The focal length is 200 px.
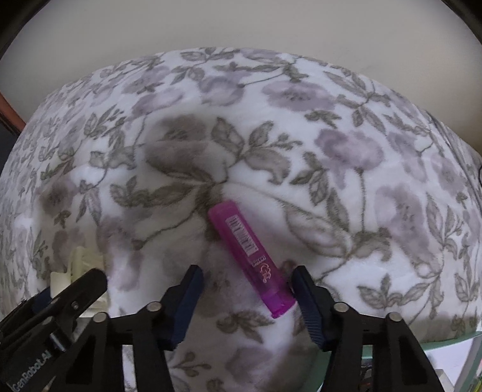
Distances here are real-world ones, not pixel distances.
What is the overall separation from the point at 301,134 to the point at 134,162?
0.148m

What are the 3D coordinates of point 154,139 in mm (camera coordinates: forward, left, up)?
(167, 82, 55)

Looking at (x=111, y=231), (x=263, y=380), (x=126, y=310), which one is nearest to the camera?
(x=263, y=380)

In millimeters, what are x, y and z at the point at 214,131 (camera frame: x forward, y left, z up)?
(164, 23, 57)

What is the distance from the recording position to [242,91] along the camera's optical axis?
0.184 metres

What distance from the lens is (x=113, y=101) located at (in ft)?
0.691

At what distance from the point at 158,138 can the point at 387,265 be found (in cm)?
21.9

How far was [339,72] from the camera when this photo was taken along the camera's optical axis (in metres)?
0.200

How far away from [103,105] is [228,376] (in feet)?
1.131

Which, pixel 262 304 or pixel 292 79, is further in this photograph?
pixel 292 79

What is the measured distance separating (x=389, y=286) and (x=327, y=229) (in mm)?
72

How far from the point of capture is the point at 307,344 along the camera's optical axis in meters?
0.096

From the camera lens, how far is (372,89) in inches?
7.37

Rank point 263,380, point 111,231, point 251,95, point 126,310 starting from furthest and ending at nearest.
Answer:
point 251,95 → point 111,231 → point 126,310 → point 263,380

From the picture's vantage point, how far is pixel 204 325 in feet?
0.349

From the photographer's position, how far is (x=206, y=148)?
15.0 cm

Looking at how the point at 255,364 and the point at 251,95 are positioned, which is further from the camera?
the point at 251,95

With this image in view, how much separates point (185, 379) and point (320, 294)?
0.379 feet

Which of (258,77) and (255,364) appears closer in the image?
(255,364)

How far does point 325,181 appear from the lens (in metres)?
0.138

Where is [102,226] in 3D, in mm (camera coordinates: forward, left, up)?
(138, 121, -23)

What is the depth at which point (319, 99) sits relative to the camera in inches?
6.92

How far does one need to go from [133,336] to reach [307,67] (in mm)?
295
